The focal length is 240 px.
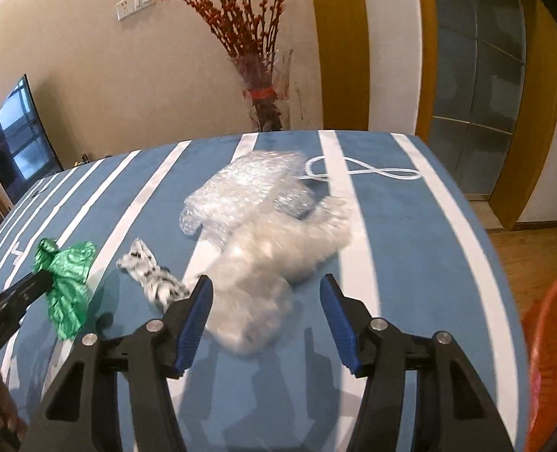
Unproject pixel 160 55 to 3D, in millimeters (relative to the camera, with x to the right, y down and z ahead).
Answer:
(-411, -609, 588)

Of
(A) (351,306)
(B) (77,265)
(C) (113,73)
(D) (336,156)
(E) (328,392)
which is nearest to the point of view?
(A) (351,306)

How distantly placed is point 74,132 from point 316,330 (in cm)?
136.9

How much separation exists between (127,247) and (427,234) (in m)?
0.317

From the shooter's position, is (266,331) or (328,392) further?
(266,331)

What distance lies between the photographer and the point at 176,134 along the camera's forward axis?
0.827 meters

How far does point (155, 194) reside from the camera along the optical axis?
0.951 feet

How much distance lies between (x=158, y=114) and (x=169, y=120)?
0.180ft

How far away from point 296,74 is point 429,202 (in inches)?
24.92

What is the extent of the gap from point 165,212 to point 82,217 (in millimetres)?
178

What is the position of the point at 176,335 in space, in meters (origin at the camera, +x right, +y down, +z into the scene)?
(-0.035, 0.039, 0.070)

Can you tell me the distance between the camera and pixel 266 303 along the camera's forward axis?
0.146 metres

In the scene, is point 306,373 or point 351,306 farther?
point 306,373

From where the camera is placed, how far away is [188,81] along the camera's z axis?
673 millimetres

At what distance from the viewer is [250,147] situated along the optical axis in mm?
353

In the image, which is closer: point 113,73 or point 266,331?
point 266,331

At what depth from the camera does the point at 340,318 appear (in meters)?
0.087

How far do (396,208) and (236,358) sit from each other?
0.208 meters

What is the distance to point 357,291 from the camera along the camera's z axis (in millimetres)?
169

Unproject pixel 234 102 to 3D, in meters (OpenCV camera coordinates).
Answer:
(-0.151, -0.434, 0.732)

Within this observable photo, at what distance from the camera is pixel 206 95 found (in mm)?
715

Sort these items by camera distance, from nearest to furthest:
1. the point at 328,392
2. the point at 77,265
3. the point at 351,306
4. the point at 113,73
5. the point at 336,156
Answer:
the point at 351,306, the point at 328,392, the point at 77,265, the point at 336,156, the point at 113,73

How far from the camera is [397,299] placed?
15.8cm
